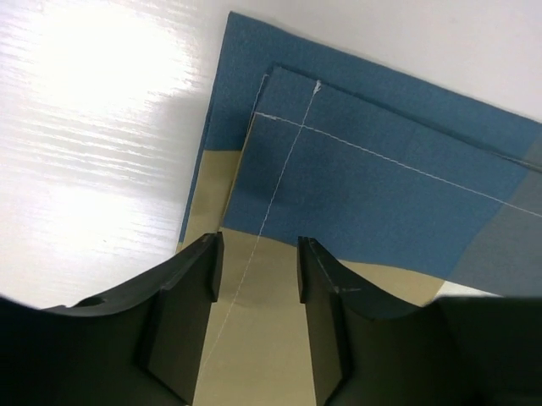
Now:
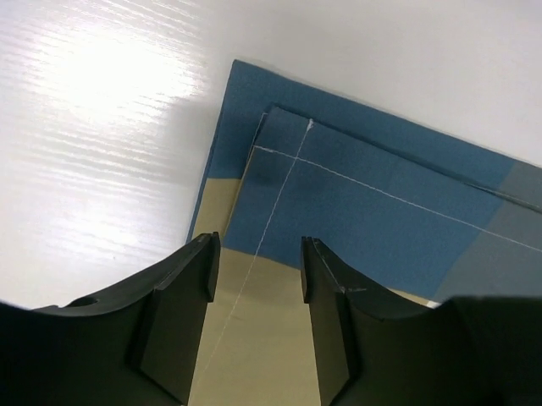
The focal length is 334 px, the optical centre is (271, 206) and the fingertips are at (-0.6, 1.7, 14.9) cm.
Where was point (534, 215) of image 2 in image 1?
out of view
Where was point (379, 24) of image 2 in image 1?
out of view
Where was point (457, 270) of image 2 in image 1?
[476, 247]
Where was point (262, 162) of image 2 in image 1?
[265, 131]
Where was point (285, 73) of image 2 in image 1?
[289, 27]
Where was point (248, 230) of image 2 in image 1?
[250, 208]
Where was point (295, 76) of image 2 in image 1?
[300, 31]
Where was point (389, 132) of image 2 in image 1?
[405, 95]
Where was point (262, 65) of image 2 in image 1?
[261, 18]
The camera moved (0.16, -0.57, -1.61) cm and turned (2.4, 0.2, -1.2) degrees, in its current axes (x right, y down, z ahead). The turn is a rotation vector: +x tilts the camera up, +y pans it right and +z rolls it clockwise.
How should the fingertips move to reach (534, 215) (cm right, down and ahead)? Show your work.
Match in image 1: out of view, so can't triangulate
Estimated depth ≈ 20.4 cm
Right of the camera ≈ 16.4 cm
Down from the camera ≈ 0.6 cm
From the fingertips = (right, down, depth) − fingertips = (16.4, 0.6, 20.4) − (-0.6, 1.7, 14.9) = (17.0, -1.1, 5.5) cm
Would closing now pinch that exact spot? no
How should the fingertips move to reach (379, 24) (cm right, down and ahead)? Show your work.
Match in image 1: out of view, so can't triangulate
Estimated depth ≈ 15.3 cm
Right of the camera = (x − centre x) × depth / focal length = (379 − 271) × 15.3 / 334 = 4.9 cm
Down from the camera = (y − centre y) × depth / focal length = (24 − 206) × 15.3 / 334 = -8.3 cm
From the fingertips = (right, down, depth) − fingertips = (4.9, -8.3, 15.3) − (-0.6, 1.7, 14.9) = (5.5, -10.0, 0.4) cm
Would closing now pinch that exact spot? no
